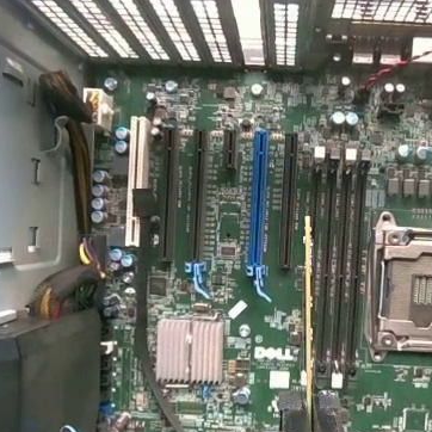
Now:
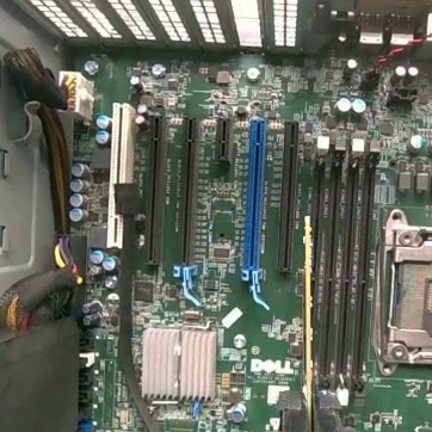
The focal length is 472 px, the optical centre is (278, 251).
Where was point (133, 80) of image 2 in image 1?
[148, 95]
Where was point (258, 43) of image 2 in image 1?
[261, 62]
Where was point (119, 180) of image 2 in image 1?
[137, 186]
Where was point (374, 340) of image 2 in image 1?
[365, 330]
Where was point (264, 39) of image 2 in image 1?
[266, 59]
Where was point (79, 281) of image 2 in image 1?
[102, 275]
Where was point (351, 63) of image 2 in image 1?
[345, 80]
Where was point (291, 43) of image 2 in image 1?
[291, 62]
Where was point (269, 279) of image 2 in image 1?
[271, 275]
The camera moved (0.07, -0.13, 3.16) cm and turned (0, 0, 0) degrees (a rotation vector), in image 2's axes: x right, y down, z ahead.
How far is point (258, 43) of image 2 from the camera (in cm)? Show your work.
Match in image 1: (261, 62)
Lens distortion: small
With the camera's turn undone = (261, 62) rotated by (0, 0, 0) degrees = (261, 62)
Disparity in y = 62 - 43 = 19 px
Pixels from centre = 62 - 251 = -189 px
Depth = (focal length * move down - pixels from centre * move ahead) / disparity = (472 * (-0.13) - (-189) * 3.16) / 19 = (-61.36 - (-597.24)) / 19 = 535.88 / 19 = 28.2 cm
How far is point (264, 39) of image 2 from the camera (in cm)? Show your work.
Match in image 1: (266, 59)
Lens distortion: small
With the camera's turn undone = (266, 59) rotated by (0, 0, 0) degrees = (266, 59)
Disparity in y = 59 - 39 = 20 px
Pixels from centre = 59 - 251 = -192 px
Depth = (focal length * move down - pixels from centre * move ahead) / disparity = (472 * (-0.13) - (-192) * 3.16) / 20 = (-61.36 - (-606.72)) / 20 = 545.36 / 20 = 27.3 cm
